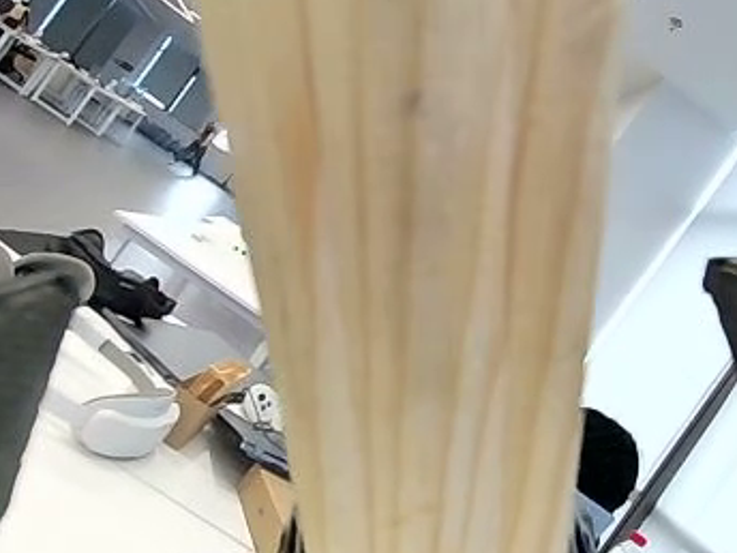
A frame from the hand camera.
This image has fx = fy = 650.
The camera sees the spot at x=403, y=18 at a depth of 2.0 inches.
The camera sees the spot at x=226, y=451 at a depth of 34.1 inches.
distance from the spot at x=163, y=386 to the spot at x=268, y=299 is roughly 29.5 inches
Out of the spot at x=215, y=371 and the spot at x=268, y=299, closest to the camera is the spot at x=268, y=299.
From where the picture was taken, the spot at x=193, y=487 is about 29.1 inches away.
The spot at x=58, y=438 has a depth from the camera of 25.8 inches.
